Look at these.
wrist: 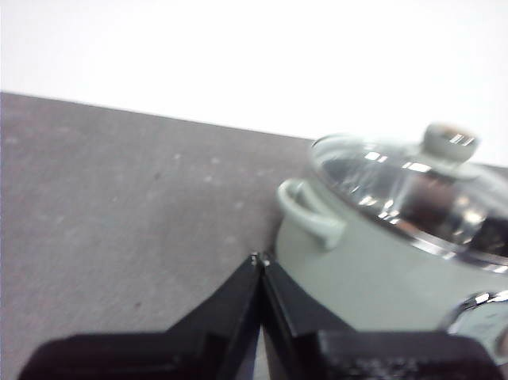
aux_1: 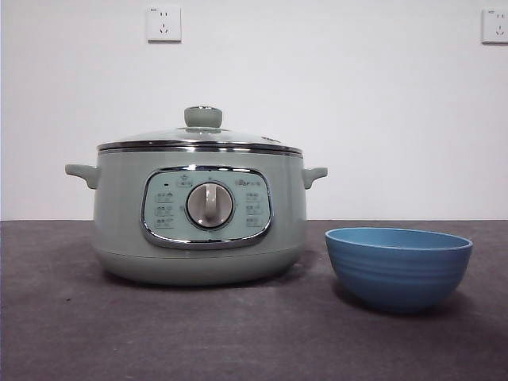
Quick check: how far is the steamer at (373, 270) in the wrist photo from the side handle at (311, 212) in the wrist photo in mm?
68 millimetres.
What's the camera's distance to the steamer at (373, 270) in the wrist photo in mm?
271 millimetres.
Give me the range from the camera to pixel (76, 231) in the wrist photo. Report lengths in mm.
389 millimetres.
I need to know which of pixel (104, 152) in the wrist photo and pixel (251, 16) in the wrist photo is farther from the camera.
Pixel (251, 16) in the wrist photo.
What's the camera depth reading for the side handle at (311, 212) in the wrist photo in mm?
307 millimetres.
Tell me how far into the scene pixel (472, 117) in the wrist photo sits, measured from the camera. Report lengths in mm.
910 millimetres.
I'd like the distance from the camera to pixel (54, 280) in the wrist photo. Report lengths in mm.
325 millimetres.
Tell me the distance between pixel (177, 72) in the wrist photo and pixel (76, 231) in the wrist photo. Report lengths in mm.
455 millimetres.
